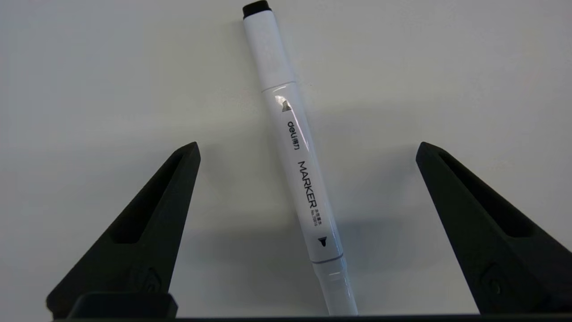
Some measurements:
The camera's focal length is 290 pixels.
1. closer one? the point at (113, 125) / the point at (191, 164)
The point at (191, 164)
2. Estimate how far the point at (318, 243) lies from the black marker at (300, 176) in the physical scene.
32 mm
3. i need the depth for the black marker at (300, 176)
126 mm
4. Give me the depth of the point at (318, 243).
129 mm
